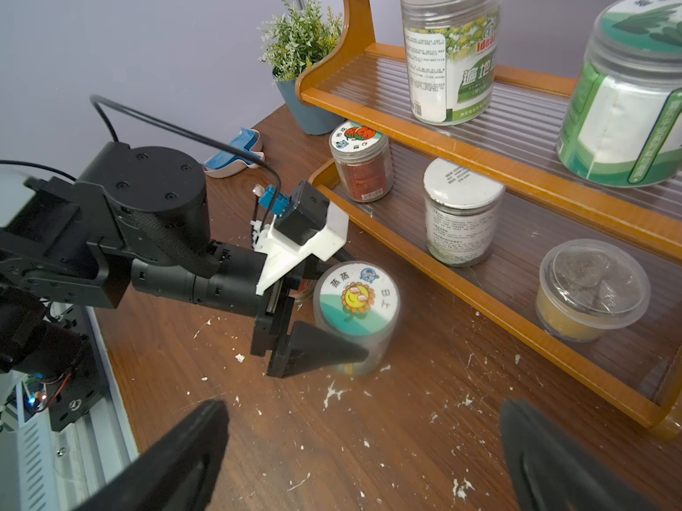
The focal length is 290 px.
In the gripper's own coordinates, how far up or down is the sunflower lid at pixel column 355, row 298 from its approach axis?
0.080 metres down
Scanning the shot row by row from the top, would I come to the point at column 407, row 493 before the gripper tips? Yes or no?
No
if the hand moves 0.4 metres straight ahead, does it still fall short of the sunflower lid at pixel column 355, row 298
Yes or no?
No
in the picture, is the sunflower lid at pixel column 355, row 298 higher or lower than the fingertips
Higher
